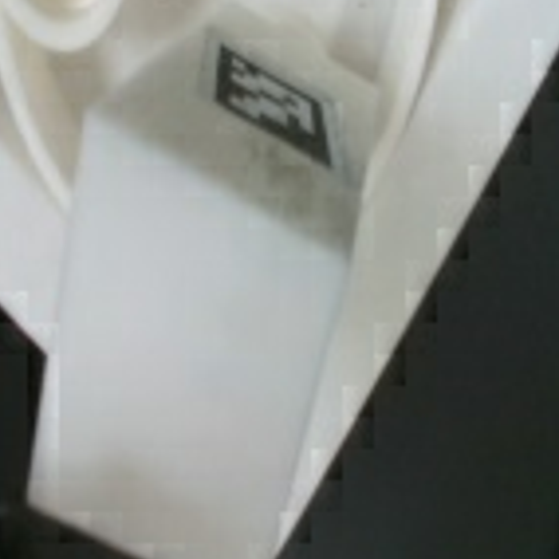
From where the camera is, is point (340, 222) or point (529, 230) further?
point (529, 230)

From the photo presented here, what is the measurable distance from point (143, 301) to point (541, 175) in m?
0.138

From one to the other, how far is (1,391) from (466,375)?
142 millimetres

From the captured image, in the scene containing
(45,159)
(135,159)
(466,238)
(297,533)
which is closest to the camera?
(135,159)

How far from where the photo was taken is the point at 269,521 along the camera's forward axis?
0.297 ft

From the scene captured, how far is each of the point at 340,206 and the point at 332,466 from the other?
0.117m

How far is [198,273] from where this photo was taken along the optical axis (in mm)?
81

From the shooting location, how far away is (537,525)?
21.1 cm

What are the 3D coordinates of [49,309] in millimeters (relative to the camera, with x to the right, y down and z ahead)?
(-56, 4, 150)

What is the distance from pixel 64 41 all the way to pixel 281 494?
8.3 cm

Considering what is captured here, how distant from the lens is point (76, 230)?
0.078 m

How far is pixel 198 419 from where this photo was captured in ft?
0.281

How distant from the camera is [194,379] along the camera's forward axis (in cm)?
8.4

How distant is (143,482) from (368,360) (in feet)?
0.273

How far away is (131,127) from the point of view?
0.077 metres

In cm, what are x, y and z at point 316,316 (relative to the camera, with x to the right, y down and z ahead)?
(0.5, 0.3, 8.3)

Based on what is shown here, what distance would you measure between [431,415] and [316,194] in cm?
12.1

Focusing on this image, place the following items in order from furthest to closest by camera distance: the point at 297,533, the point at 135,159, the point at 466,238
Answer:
1. the point at 297,533
2. the point at 466,238
3. the point at 135,159

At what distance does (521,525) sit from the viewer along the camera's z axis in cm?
21.1

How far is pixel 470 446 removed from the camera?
202mm

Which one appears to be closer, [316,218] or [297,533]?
[316,218]

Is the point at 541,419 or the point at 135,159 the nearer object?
the point at 135,159

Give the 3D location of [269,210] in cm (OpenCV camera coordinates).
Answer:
(-0.1, -0.5, 8.0)
